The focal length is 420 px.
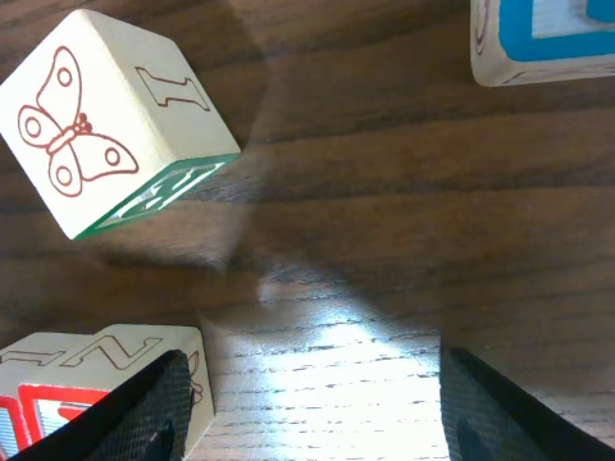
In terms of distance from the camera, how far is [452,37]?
3.19 inches

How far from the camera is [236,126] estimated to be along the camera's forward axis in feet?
0.318

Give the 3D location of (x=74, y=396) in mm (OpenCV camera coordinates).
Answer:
(-49, 35, 89)

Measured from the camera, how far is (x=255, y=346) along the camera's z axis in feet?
0.358

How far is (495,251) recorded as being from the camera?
8.8 centimetres

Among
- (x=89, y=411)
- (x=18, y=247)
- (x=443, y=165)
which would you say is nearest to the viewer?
(x=89, y=411)

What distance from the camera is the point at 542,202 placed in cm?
8.3

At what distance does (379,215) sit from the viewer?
0.304 feet

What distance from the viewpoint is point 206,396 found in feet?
0.371

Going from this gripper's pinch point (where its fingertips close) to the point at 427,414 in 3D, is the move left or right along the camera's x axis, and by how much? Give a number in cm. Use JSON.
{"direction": "right", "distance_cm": 2.8}

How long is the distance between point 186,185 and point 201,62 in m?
0.029

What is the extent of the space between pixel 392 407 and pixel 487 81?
0.254 ft

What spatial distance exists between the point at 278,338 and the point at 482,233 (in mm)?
55

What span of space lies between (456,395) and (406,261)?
30 millimetres

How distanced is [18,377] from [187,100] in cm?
7.5

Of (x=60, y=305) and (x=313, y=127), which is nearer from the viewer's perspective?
(x=313, y=127)

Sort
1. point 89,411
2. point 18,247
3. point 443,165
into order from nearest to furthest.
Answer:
point 89,411 → point 443,165 → point 18,247

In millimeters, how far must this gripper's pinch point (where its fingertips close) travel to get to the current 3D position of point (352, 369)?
13

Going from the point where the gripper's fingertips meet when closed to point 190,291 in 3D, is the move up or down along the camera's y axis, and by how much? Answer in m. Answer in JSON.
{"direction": "up", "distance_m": 0.018}

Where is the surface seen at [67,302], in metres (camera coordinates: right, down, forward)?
(-0.071, 0.021, 0.123)

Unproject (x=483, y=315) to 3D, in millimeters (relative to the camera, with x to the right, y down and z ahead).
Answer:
(39, 19, 92)

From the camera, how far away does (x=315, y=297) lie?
0.333ft

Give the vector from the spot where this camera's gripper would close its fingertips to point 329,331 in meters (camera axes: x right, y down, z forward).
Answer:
(0.005, -0.010, 0.007)

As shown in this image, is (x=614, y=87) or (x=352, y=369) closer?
(x=614, y=87)

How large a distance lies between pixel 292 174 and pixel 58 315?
0.086 meters

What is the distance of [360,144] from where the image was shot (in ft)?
0.297
